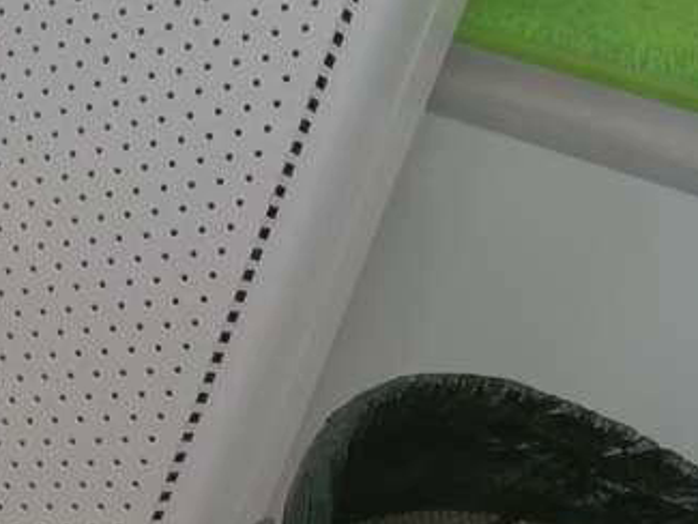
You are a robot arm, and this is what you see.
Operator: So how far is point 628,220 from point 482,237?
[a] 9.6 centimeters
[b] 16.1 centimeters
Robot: [b]
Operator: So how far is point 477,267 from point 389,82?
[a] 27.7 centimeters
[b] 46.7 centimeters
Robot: [b]
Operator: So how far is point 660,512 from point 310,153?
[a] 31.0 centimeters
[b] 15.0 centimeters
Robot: [a]
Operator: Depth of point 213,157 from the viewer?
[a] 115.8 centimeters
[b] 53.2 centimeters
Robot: [b]
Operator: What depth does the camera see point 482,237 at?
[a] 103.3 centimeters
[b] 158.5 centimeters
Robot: [a]
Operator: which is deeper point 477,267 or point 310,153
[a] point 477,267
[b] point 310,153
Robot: [a]
